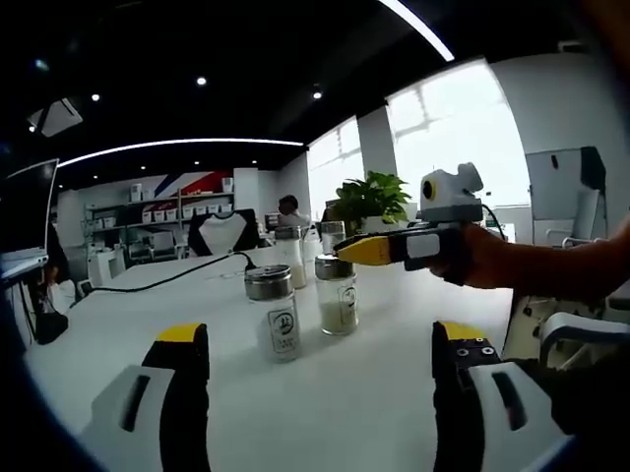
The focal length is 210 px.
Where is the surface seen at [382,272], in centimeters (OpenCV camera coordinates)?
(13.6, 8.4, 44.8)

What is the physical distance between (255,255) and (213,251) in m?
0.395

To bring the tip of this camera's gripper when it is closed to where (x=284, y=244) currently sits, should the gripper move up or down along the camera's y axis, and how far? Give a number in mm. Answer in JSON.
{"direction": "up", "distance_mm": 34}

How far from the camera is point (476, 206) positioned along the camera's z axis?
185 millimetres

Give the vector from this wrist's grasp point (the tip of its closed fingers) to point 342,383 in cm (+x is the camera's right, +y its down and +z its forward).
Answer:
(1.8, 6.6, 0.8)

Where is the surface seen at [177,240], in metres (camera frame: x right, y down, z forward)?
(-3.315, 0.116, 3.926)

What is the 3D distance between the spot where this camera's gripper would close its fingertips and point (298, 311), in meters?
0.176

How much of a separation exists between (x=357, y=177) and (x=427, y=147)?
1.333m

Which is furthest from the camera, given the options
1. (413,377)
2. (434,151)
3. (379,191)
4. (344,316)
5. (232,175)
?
(232,175)

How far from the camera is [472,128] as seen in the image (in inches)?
63.68

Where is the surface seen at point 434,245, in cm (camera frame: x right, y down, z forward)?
(10.3, 0.9, 17.0)

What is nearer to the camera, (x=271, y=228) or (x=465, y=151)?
(x=465, y=151)

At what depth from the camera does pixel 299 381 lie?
0.452 feet

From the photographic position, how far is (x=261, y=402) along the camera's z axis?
0.362 feet

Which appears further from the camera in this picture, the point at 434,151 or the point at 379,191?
the point at 434,151

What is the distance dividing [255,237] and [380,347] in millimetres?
1124

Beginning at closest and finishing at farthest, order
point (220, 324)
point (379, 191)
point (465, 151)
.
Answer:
point (220, 324)
point (379, 191)
point (465, 151)

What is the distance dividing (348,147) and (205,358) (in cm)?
369.6

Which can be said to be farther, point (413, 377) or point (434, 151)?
point (434, 151)

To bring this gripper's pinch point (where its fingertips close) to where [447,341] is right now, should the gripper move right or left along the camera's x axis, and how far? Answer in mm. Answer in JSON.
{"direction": "right", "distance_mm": 62}

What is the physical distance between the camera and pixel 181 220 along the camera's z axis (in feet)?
12.908

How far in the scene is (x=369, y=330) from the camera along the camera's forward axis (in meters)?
0.212

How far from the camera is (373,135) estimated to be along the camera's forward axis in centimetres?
279.6

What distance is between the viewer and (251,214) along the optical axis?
48.64 inches

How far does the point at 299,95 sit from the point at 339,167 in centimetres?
148.7

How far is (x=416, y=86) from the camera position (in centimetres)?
202.9

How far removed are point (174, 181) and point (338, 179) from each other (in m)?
3.989
